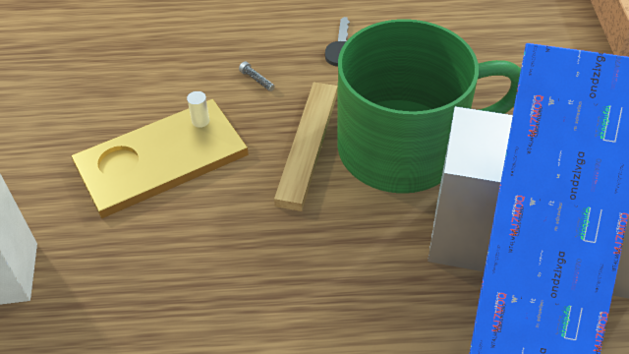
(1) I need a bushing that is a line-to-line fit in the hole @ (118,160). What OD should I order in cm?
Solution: Approx. 3cm
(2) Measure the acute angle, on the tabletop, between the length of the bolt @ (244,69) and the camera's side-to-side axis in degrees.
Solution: Approx. 46 deg
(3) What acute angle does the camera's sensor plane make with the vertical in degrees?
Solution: Approx. 51 deg
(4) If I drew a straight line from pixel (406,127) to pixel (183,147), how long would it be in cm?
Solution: Approx. 16cm
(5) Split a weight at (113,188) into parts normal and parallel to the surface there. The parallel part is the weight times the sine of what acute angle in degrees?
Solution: Approx. 0 deg
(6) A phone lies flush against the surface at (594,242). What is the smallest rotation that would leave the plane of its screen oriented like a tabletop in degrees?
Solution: Approx. 45 deg
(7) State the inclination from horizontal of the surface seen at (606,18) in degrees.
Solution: Approx. 90 deg
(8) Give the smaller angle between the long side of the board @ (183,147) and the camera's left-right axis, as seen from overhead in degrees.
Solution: Approx. 30 deg
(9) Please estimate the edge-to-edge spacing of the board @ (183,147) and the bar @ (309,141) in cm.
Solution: Approx. 3cm
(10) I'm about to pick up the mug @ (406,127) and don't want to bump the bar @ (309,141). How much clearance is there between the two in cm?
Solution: Approx. 1cm
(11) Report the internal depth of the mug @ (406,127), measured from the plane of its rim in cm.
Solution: Approx. 7cm
